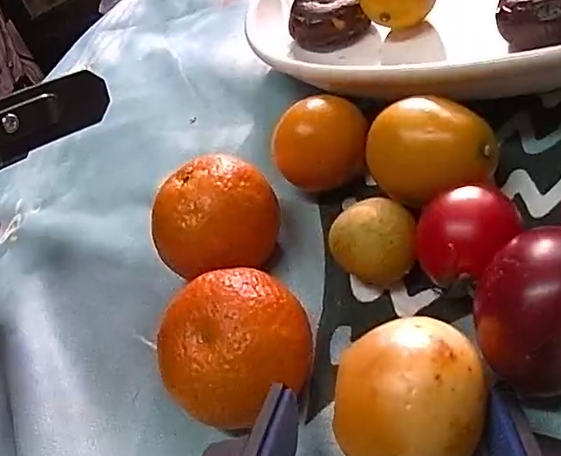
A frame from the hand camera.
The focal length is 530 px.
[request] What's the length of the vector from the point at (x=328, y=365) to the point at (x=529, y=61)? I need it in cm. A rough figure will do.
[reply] 11
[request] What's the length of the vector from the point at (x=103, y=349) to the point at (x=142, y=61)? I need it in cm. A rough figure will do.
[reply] 25
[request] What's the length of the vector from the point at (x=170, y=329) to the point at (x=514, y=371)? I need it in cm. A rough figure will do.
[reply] 9
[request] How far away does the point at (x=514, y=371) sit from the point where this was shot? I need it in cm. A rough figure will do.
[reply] 10
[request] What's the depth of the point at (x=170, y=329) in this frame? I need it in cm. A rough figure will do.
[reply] 14
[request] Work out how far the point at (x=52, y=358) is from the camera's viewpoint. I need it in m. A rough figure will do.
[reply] 0.20
